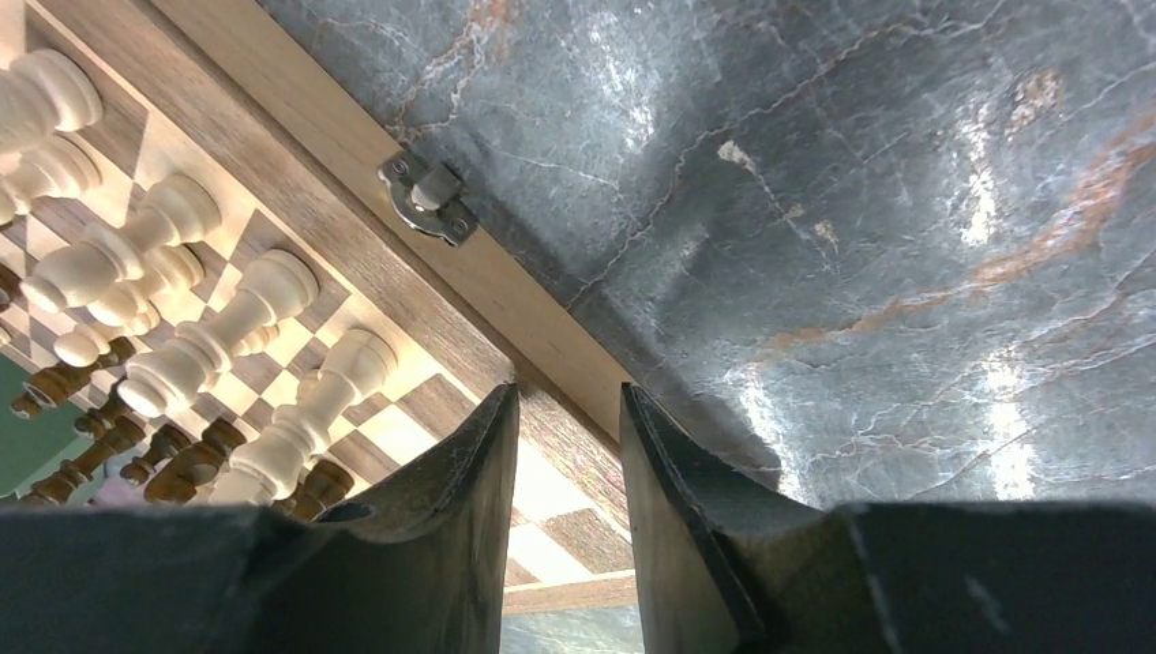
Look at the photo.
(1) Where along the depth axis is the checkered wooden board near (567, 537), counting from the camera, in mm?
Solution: Around 194 mm
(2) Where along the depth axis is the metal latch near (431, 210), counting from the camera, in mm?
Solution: Around 139 mm
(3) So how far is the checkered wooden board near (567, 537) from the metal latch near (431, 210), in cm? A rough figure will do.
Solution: Around 12 cm
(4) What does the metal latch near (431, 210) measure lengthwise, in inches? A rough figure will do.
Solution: Around 1 in
